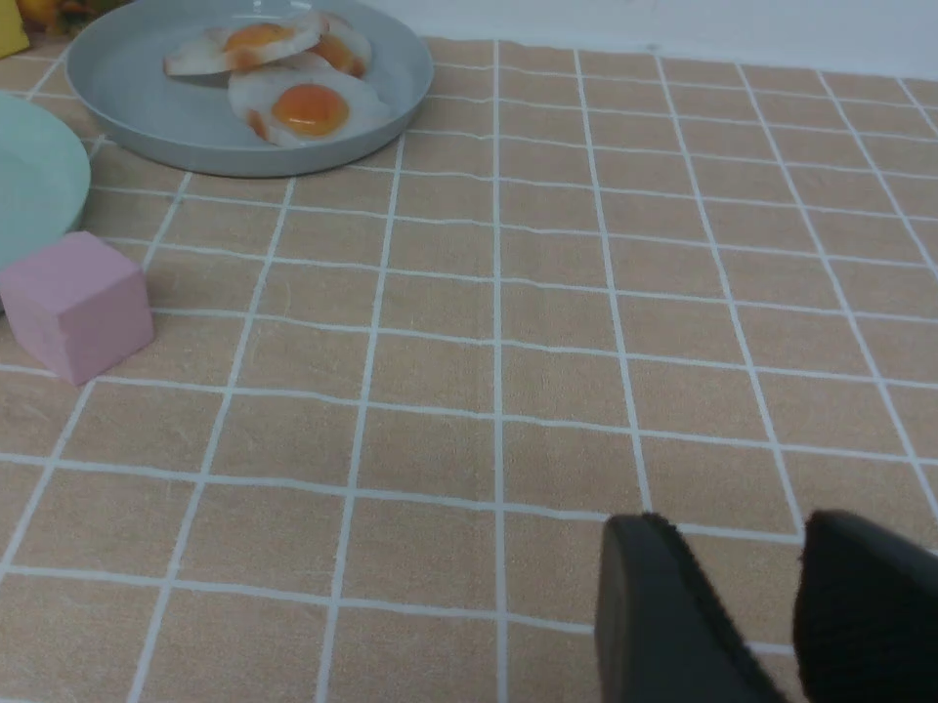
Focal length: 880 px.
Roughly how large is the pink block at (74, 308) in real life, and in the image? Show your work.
True size ≈ 5.2 cm
Endpoints: (17, 340), (143, 272)
Apparent size = √((143 - 17)² + (340 - 272)²) = 143 px
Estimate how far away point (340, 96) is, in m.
0.453
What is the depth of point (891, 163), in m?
0.455
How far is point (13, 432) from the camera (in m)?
0.293
